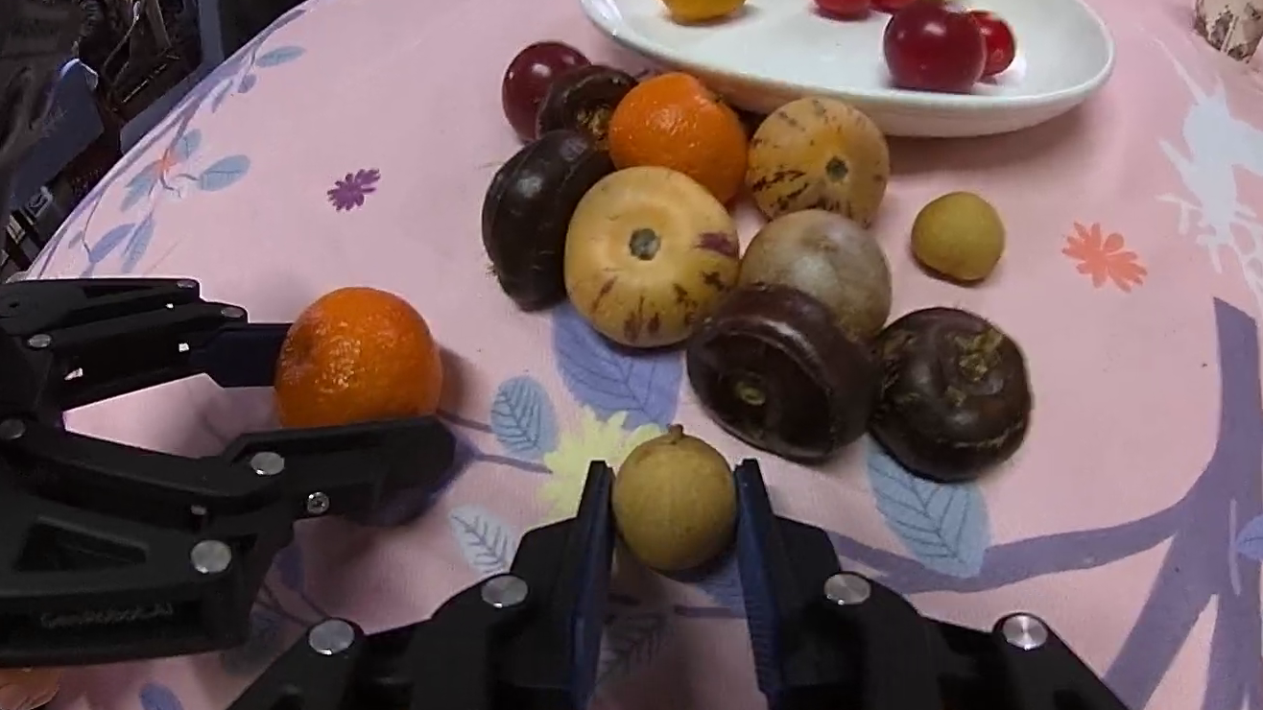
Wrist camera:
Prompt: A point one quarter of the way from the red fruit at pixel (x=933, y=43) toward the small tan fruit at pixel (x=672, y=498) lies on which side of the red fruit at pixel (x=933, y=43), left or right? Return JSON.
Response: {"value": "left"}

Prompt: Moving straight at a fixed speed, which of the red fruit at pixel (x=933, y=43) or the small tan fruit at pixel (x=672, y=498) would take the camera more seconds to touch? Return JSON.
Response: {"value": "the red fruit"}

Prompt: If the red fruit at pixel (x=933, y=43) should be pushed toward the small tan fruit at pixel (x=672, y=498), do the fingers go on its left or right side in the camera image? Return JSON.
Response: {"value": "right"}

